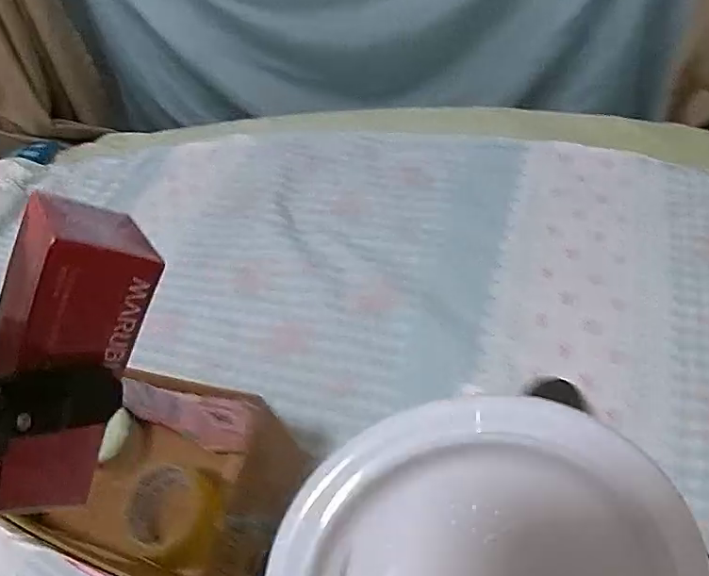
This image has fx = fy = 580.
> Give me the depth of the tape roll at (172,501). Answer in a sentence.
The tape roll at (172,501) is at a depth of 46.1cm.
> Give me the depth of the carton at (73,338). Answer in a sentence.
The carton at (73,338) is at a depth of 14.7cm.
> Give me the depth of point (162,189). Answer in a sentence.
Point (162,189) is at a depth of 83.8cm.
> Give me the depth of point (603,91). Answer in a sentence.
Point (603,91) is at a depth of 86.7cm.
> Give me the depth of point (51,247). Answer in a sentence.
Point (51,247) is at a depth of 13.3cm.
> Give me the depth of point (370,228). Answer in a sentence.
Point (370,228) is at a depth of 64.7cm.
